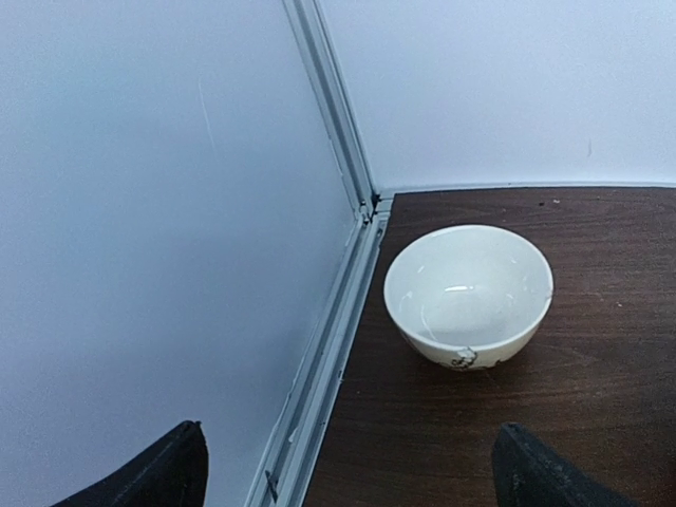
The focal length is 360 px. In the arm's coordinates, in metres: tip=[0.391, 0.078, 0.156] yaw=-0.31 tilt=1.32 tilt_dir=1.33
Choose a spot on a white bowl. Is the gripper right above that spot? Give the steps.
White bowl: at (470, 287)
Spot straight below the gripper: below the picture
Offset right in the picture ≈ 0.069 m
Offset up in the picture ≈ 0.164 m
Picture right, in the arm's axes = (cos(yaw), sin(yaw)) = (cos(-0.31), sin(-0.31)) = (0.952, -0.305)
Picture up, in the arm's axes = (-sin(yaw), cos(yaw)) = (0.305, 0.952)
Move = offset right * picture right + offset up * picture up = 0.069 * (0.952, -0.305) + 0.164 * (0.305, 0.952) = (0.116, 0.135) m
New position = tip + move = (0.391, 0.078) + (0.116, 0.135) = (0.507, 0.213) m
Distance to move = sqrt(0.116^2 + 0.135^2) = 0.178 m
Lined up (within 0.02 m)? 0.178 >= 0.02, so no
